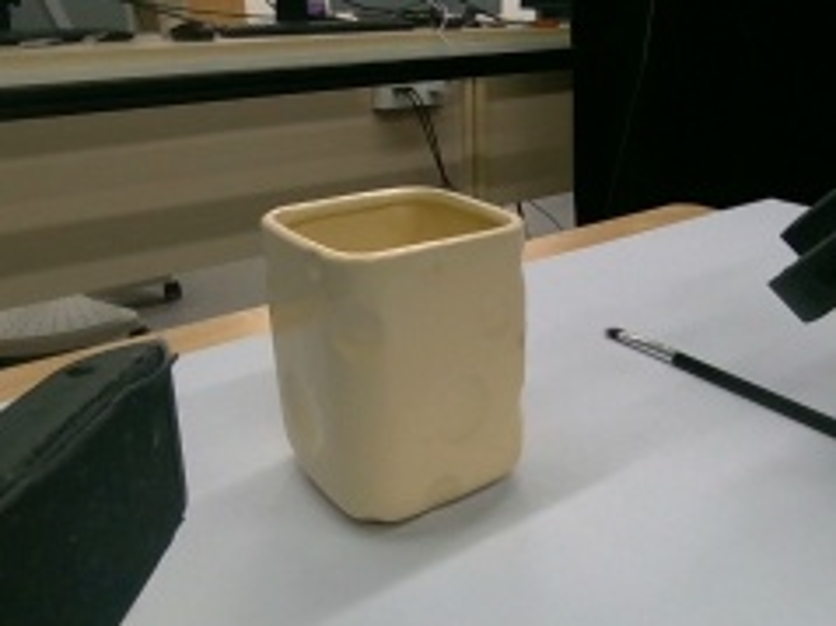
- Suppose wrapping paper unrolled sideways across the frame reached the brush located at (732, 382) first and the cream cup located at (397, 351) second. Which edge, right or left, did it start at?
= right
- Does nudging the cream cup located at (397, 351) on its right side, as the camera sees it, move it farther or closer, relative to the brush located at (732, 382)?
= farther
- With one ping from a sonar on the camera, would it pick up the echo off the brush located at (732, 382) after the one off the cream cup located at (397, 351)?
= yes
